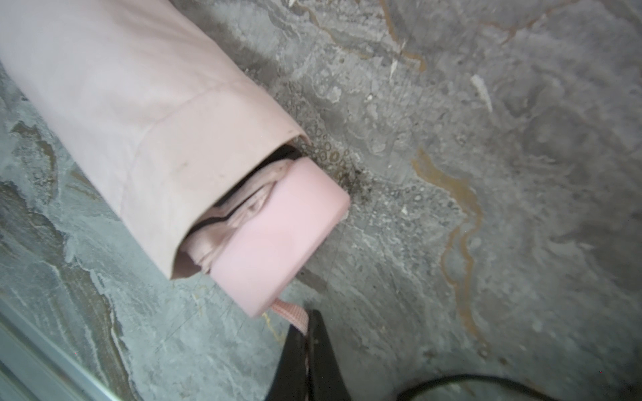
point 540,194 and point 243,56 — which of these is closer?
point 540,194

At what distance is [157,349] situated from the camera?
0.392 ft

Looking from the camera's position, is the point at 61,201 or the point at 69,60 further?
the point at 61,201

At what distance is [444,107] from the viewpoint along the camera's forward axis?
0.09m

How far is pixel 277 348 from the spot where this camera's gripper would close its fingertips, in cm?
2.3

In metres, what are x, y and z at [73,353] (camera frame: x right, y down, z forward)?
(-0.142, 0.088, 0.135)

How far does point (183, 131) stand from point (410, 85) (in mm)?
84

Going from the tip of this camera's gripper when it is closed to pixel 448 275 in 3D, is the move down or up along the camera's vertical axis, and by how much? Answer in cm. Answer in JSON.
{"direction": "up", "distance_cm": 2.2}

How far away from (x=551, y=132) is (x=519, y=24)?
0.123 ft

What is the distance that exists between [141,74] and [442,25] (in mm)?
109

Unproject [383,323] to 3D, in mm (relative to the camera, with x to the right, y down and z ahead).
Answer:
(31, 48, 93)

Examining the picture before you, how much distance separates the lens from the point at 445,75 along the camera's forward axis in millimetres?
86

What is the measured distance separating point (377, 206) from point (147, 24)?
0.11 m

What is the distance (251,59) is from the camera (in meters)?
0.10

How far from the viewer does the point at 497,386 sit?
0.275 ft

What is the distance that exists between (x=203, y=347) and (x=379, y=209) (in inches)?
4.22

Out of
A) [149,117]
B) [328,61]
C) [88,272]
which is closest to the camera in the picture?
[149,117]

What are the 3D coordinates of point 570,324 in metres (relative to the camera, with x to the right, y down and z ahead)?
(0.091, 0.041, 0.078)

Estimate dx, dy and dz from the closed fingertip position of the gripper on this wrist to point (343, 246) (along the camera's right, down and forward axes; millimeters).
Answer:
(14, -31, 1)

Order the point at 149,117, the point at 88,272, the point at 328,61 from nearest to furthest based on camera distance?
1. the point at 149,117
2. the point at 328,61
3. the point at 88,272

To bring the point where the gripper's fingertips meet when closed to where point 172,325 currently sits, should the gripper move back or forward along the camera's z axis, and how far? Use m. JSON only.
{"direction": "forward", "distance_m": 0.022}

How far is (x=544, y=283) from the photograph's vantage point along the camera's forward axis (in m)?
0.08

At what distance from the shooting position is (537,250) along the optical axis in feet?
0.26

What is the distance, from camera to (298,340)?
0.08 m

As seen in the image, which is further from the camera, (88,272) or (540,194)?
(88,272)

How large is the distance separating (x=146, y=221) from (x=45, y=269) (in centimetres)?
13.4

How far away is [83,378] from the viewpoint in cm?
13.4
